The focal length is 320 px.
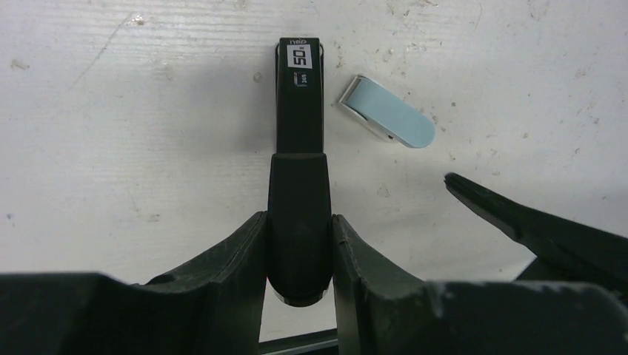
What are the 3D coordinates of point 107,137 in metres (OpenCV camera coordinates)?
(-0.134, -0.029, 0.209)

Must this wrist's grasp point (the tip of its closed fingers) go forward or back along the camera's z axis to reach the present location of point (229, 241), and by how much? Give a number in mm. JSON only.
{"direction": "back", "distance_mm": 47}

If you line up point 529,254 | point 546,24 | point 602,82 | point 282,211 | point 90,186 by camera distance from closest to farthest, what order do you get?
point 282,211 → point 90,186 → point 546,24 → point 602,82 → point 529,254

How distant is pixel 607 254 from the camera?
0.136 m

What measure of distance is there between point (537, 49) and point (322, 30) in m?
0.198

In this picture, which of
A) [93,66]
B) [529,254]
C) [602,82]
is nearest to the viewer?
[93,66]

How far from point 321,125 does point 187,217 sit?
0.455 ft

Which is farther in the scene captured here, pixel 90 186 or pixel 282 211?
pixel 90 186

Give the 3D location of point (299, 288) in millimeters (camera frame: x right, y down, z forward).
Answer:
(-5, 43, 128)

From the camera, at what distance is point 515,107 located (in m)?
0.292

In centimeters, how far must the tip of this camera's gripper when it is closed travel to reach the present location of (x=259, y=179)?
10.7

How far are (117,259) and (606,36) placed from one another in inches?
18.27

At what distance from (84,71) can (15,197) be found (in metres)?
0.095

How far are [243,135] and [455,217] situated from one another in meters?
0.221

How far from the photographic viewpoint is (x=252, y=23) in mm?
210

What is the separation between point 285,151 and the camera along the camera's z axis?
15.5 cm

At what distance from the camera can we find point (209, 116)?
0.222m

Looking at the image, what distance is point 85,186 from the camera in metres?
0.215

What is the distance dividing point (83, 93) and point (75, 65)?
1.6cm

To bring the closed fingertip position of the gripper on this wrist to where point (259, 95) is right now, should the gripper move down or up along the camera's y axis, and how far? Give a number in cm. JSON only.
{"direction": "up", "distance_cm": 7.8}

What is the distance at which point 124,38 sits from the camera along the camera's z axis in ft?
0.634

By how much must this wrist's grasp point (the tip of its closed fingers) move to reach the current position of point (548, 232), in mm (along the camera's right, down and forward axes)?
(117, 7, 1)

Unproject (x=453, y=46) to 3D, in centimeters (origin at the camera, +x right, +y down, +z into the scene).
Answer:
(11.3, -10.9, 25.5)

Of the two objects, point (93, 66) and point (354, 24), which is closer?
point (93, 66)

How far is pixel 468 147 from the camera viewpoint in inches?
11.53

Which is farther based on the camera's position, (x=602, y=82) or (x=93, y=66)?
(x=602, y=82)

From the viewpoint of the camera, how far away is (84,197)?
21.7 cm
